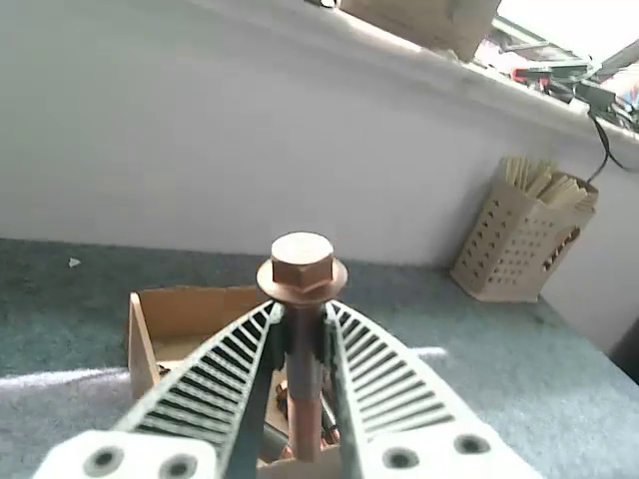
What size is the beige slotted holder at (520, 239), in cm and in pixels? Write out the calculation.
True size ≈ 16.0 cm
Edge pixels: (494, 301), (542, 201)
Size in pixels = sqrt((542 - 494)^2 + (301 - 201)^2) = 111 px
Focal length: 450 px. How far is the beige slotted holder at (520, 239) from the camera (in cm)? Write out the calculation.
Distance = focal length * true size / size in pixels = 450 * 16.0 / 111 = 64.9 cm
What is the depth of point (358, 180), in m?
0.534
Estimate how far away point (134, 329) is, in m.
0.321
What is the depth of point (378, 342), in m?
0.106
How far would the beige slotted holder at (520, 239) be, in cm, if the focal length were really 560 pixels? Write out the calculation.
Distance = focal length * true size / size in pixels = 560 * 16.0 / 111 = 80.7 cm
